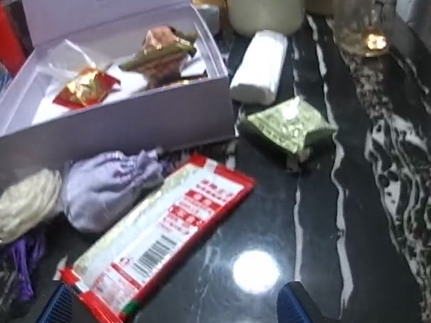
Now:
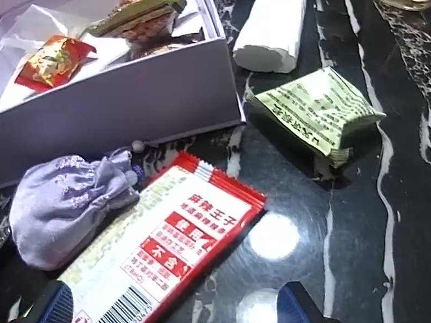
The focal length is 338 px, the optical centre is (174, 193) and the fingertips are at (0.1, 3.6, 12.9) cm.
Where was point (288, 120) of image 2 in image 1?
[269, 132]
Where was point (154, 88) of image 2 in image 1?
[170, 111]
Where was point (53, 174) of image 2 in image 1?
[102, 162]
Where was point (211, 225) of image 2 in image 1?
[217, 197]
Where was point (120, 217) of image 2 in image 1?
[151, 193]
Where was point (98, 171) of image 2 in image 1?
[138, 160]
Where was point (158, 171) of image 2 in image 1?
[176, 167]
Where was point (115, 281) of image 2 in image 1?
[151, 232]
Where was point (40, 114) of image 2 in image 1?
[77, 126]
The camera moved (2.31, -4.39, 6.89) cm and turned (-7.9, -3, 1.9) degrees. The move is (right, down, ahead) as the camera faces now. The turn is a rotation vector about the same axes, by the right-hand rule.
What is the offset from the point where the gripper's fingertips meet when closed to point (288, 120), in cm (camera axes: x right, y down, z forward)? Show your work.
Match in image 1: (269, 132)
Lens distortion: small
Corrected for the turn = (269, 132) rotated by (7.9, 3, -1.9) degrees = (289, 77)
Parallax in y = 77 - 120 = -43 px
Pixels from centre = 77 - 193 = -116 px
Depth = (focal length × move down - pixels from centre × move ahead) / parallax = (338 × (-4.39) - (-116) × 6.89) / (-43) = (-1483.82 - (-799.24)) / (-43) = -684.58 / (-43) = 15.9 cm
Right of the camera ≈ 5.6 cm
Down from the camera ≈ -3.6 cm
From the fingertips = (right, down, depth) - fingertips = (5.6, -3.6, 15.9) - (0.1, 3.6, 12.9) = (5.5, -7.2, 3.0) cm
If I closed now, would that point be between the fingertips? no
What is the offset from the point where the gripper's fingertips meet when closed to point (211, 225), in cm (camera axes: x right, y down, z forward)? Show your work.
Match in image 1: (217, 197)
Lens distortion: small
Corrected for the turn = (217, 197) rotated by (7.9, 3, -1.9) degrees = (235, 148)
Parallax in y = 148 - 225 = -77 px
Pixels from centre = 148 - 193 = -45 px
Depth = (focal length × move down - pixels from centre × move ahead) / parallax = (338 × (-4.39) - (-45) × 6.89) / (-77) = (-1483.82 - (-310.05)) / (-77) = -1173.77 / (-77) = 15.2 cm
Right of the camera = (x - centre x) × depth / focal length = (211 - 174) × 15.2 / 338 = 1.7 cm
Down from the camera = (y - centre y) × depth / focal length = (225 - 193) × 15.2 / 338 = 1.4 cm
From the fingertips = (right, down, depth) - fingertips = (1.7, 1.4, 15.2) - (0.1, 3.6, 12.9) = (1.6, -2.2, 2.3) cm
If I closed now, would that point be between the fingertips? no
